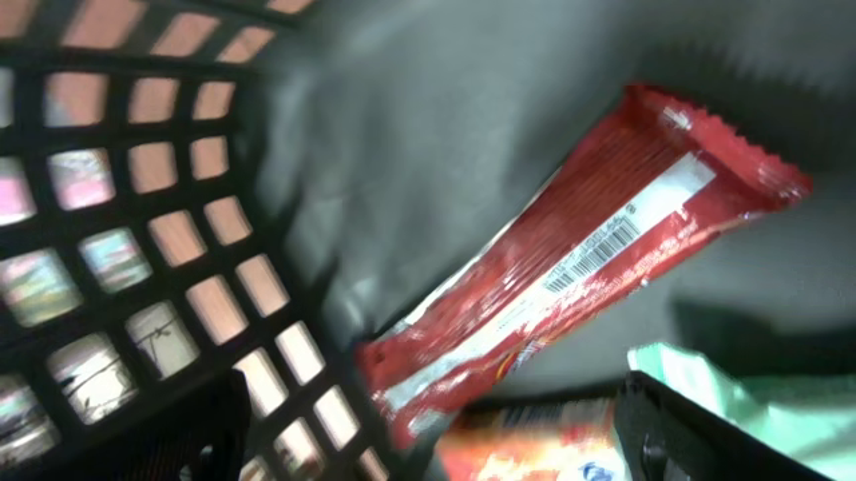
Input: Shift the hand to face the red wrapper seen at x=587, y=254: how much over and up or down? (Unit: inches) Number only. Positive means right and up.
Output: (1.8, 0.5)
Input: Gripper pointing at the pale green packet seen at x=749, y=388 with under 2 inches of offset from its axis? Answer yes or no.
Output: no
Input: how far till the fingertips are even with the pale green packet seen at x=749, y=388
(Unit: inches) Number only.
Output: 0.9
Input: In which lateral direction, left or right, does the orange packet seen at x=537, y=448 sit relative to the gripper?
Output: right
Input: Measured only along the gripper's pointing direction, how far away from the fingertips is the red wrapper seen at x=587, y=254? (Unit: inches) Number only.
Output: 1.6
Input: Estimate how much forward motion is left before the fingertips draw level with the orange packet seen at x=537, y=448. (Unit: inches) Number only.
Output: 1.4
